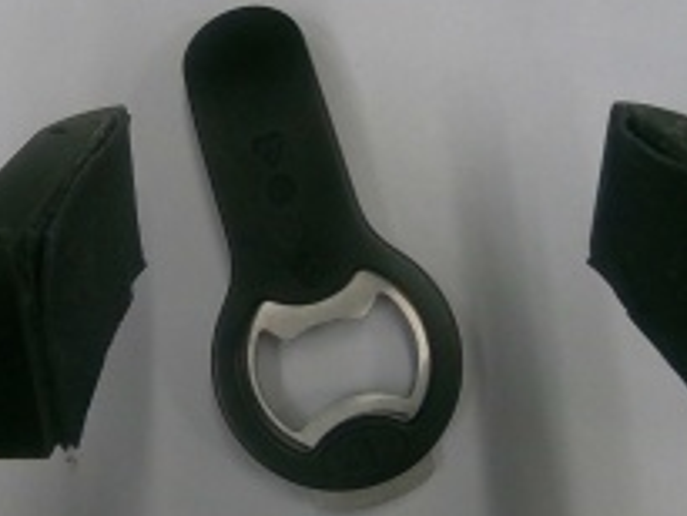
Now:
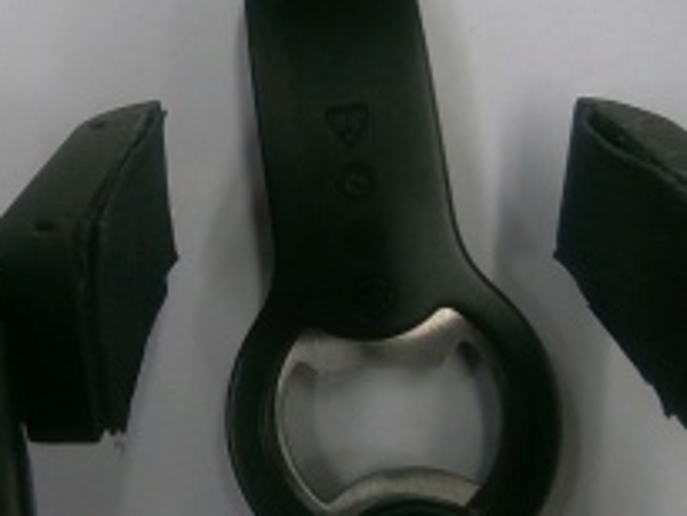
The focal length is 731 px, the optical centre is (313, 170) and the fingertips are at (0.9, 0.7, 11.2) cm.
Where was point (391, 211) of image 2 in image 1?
[310, 206]
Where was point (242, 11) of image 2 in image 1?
[185, 80]
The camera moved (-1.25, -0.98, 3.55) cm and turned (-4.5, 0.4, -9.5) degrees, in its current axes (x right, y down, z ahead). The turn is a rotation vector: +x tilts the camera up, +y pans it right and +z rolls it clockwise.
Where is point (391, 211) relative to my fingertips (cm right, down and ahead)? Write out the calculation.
In image 1: (310, 206)
Lens distortion: small
Corrected for the turn = (310, 206) rotated by (4.5, -0.4, 9.5) degrees = (304, 147)
Disparity in x = 304 - 391 = -87 px
Pixels from centre = 304 - 313 = -9 px
Depth = (focal length × move right - pixels from centre × move ahead) / disparity = (731 × (-1.25) - (-9) × 3.55) / (-87) = (-913.75 - (-31.95)) / (-87) = -881.8 / (-87) = 10.1 cm
Right of the camera = (x - centre x) × depth / focal length = (391 - 313) × 10.1 / 731 = 1.1 cm
Down from the camera = (y - centre y) × depth / focal length = (211 - 170) × 10.1 / 731 = 0.6 cm
Offset = (right, down, depth) - fingertips = (1.1, 0.6, 10.1) - (0.9, 0.7, 11.2) = (0.2, -0.1, -1.1) cm
Between the fingers? yes
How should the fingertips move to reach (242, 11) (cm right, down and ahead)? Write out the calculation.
In image 1: (185, 80)
Lens distortion: small
Corrected for the turn = (185, 80) rotated by (4.5, -0.4, 9.5) degrees = (200, 0)
Disparity in x = 200 - 242 = -42 px
Pixels from centre = 200 - 313 = -113 px
Depth = (focal length × move right - pixels from centre × move ahead) / disparity = (731 × (-1.25) - (-113) × 3.55) / (-42) = (-913.75 - (-401.15)) / (-42) = -512.6 / (-42) = 12.2 cm
Right of the camera = (x - centre x) × depth / focal length = (242 - 313) × 12.2 / 731 = -1.2 cm
Down from the camera = (y - centre y) × depth / focal length = (11 - 170) × 12.2 / 731 = -2.7 cm
Offset = (right, down, depth) - fingertips = (-1.2, -2.7, 12.2) - (0.9, 0.7, 11.2) = (-2.1, -3.4, 1.0) cm
Between the fingers? no
